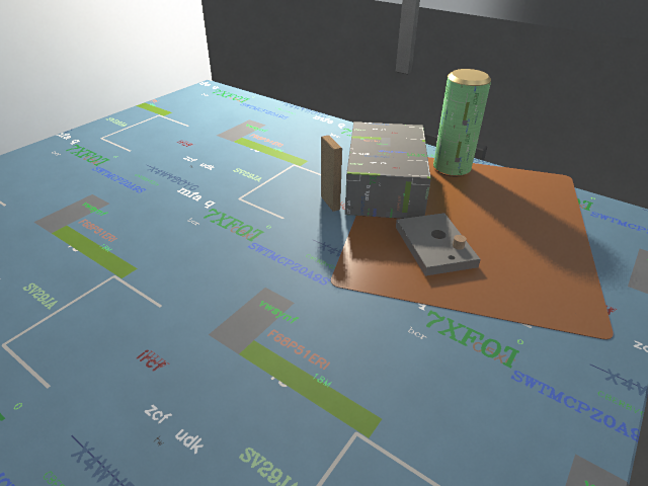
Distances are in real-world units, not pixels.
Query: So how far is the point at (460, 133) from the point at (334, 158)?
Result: 18 centimeters
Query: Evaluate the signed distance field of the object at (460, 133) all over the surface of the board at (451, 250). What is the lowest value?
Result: 11 centimeters
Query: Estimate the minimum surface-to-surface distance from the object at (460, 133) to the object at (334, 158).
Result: 16 centimeters
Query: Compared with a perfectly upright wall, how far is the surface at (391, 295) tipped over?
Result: 86 deg
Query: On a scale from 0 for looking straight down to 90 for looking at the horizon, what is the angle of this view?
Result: 52 deg
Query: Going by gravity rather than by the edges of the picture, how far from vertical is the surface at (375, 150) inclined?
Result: 90 deg
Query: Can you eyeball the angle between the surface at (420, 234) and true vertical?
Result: 90 deg
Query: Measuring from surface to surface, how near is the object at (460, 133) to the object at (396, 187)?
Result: 2 centimeters
